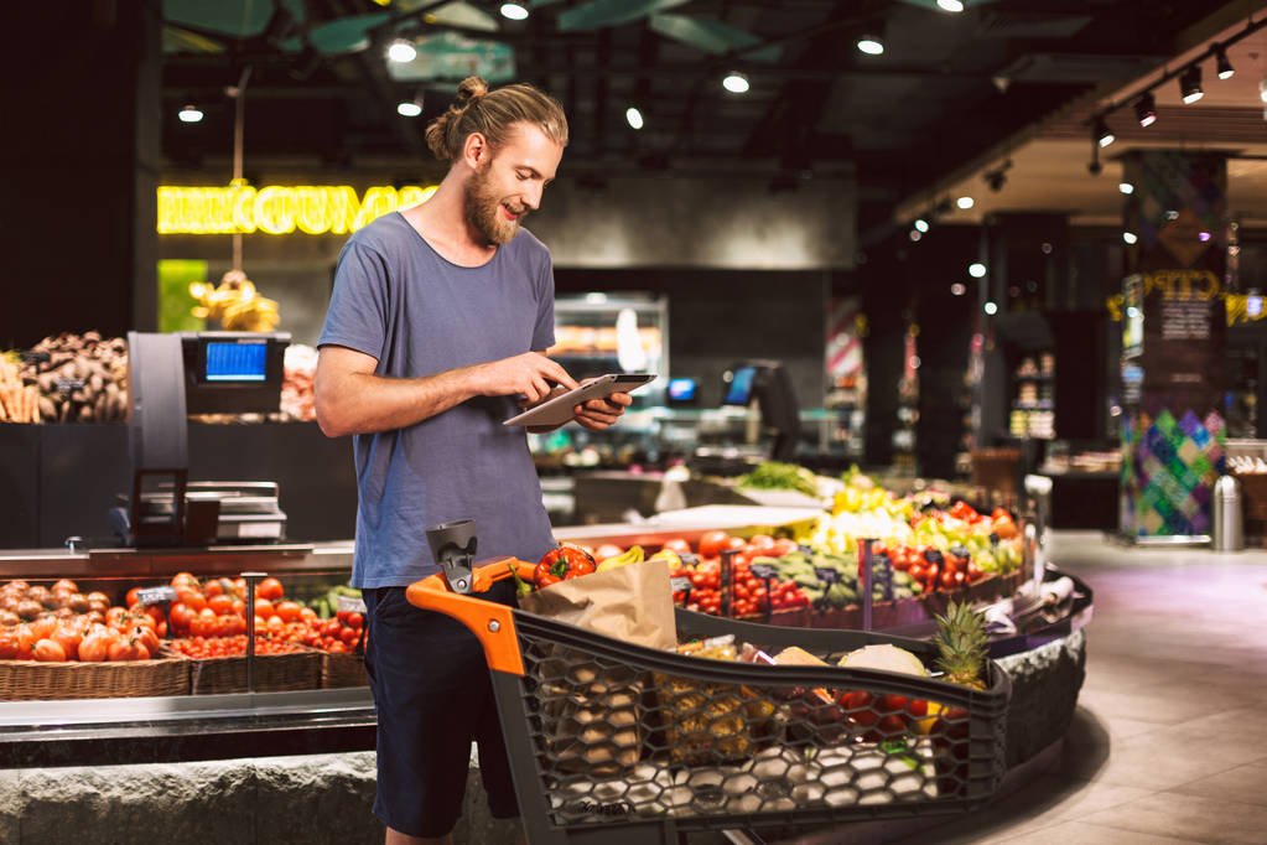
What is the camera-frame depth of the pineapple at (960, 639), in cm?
195.8
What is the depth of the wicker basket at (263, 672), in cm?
334.2
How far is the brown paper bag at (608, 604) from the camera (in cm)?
174.0
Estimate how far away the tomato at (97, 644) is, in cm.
328.1
